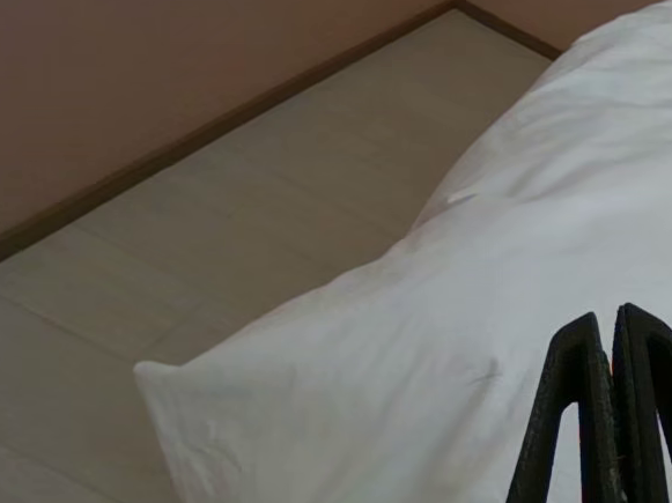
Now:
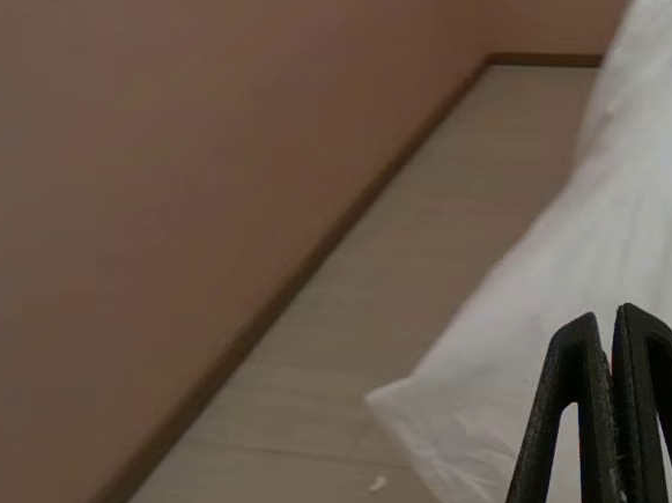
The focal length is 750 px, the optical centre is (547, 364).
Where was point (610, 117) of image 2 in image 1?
[444, 208]
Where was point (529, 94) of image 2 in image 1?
[470, 57]
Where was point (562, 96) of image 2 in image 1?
[499, 75]
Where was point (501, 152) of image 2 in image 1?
[417, 106]
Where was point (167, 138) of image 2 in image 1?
out of view
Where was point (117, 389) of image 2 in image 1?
out of view
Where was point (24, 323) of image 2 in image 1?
out of view
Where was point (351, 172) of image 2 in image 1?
[257, 68]
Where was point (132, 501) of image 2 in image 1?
out of view
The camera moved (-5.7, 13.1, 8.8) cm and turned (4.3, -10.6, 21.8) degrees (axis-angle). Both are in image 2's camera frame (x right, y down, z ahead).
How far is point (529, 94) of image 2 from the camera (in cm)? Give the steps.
In image 1: (470, 57)
Lens distortion: small
With the camera's turn undone = (470, 57) rotated by (-4.3, 10.6, -21.8) degrees = (512, 146)
Shift in y = 146 - 94 = 52 px
Pixels from centre = 146 - 364 = -218 px
Depth = (focal length · move down - pixels from centre · move ahead) / shift = (750 · 13.1 - (-218) · 8.8) / 52 = (9825 - (-1918.4)) / 52 = 11743.4 / 52 = 225.8 cm
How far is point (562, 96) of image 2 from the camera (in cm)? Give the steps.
In image 1: (499, 75)
Lens distortion: small
With the camera's turn undone = (499, 75) rotated by (-4.3, 10.6, -21.8) degrees = (544, 150)
Shift in y = 150 - 96 = 54 px
Pixels from centre = 150 - 364 = -214 px
Depth = (focal length · move down - pixels from centre · move ahead) / shift = (750 · 13.1 - (-214) · 8.8) / 54 = (9825 - (-1883.2)) / 54 = 11708.2 / 54 = 216.8 cm
